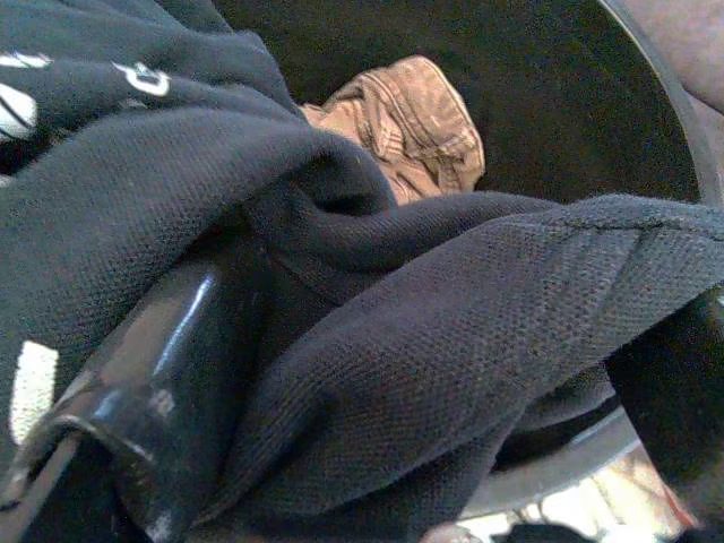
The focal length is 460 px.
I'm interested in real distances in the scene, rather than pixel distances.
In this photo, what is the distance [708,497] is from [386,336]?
0.156 ft

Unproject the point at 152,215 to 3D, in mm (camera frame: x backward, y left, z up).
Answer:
(-69, 32, 8)

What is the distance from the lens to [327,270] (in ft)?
0.345

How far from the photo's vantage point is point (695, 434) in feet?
0.203

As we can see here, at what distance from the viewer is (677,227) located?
0.062m

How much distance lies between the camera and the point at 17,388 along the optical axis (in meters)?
0.064

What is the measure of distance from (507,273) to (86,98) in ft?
0.260

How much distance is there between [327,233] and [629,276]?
6.1 cm

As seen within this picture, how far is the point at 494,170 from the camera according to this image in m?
0.296

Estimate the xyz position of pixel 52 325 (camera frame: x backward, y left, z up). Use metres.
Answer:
(-0.065, 0.044, -0.009)

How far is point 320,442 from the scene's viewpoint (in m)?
0.063

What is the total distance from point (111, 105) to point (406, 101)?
0.715 feet

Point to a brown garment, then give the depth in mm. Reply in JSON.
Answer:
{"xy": [408, 120], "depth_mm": 278}

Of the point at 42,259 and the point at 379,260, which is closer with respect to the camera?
the point at 42,259

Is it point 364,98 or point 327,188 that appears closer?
point 327,188

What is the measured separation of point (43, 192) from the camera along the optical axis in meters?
0.072

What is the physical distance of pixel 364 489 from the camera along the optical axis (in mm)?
61

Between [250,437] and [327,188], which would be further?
[327,188]
